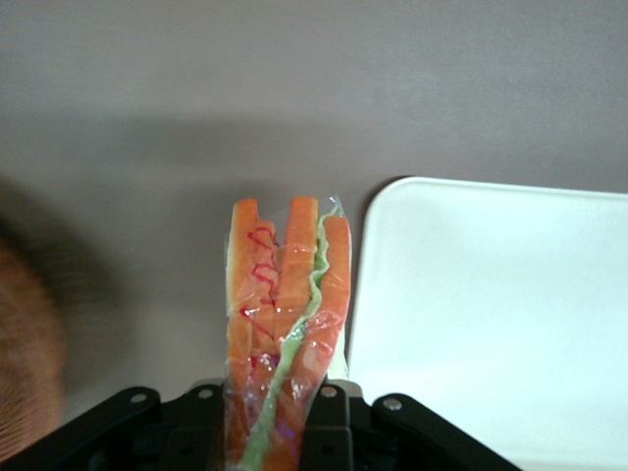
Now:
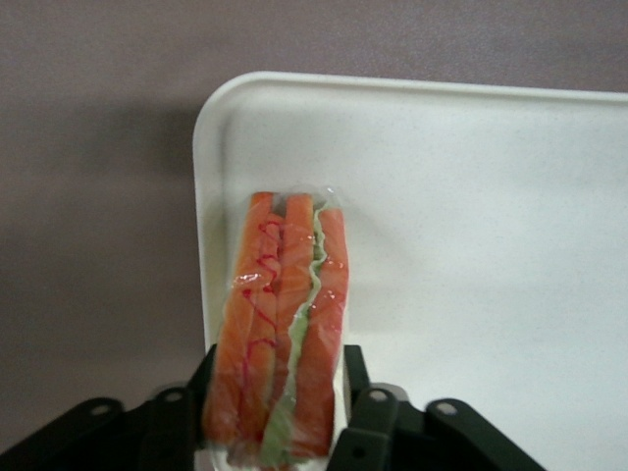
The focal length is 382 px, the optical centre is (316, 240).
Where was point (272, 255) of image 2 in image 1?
moved
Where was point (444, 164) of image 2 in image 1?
[518, 228]
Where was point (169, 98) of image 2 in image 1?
[345, 184]
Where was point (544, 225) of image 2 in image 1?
[580, 268]
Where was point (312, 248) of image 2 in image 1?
moved
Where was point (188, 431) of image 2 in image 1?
on the gripper
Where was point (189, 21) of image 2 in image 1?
[366, 139]
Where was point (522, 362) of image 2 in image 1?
[561, 360]
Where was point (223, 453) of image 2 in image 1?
moved
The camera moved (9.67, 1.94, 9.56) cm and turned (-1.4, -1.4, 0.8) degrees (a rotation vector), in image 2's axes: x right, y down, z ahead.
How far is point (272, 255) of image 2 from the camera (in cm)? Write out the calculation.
Same point in image 1: it moved, so can't triangulate
Estimated depth ≈ 15.4 cm
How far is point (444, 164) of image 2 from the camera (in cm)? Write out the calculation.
Same point in image 1: (518, 228)
Lens distortion: small
With the camera's turn undone = (518, 228) rotated by (1.4, 1.4, -0.8) degrees = (530, 215)
Parallax in x = 530 - 444 = 86 px
Pixels from centre = 530 - 316 = 214 px
Depth = (focal length · move right - pixels from centre · move ahead) / parallax = (382 · 9.67 - 214 · 9.56) / 86 = (3693.94 - 2045.84) / 86 = 1648.1 / 86 = 19.2 cm
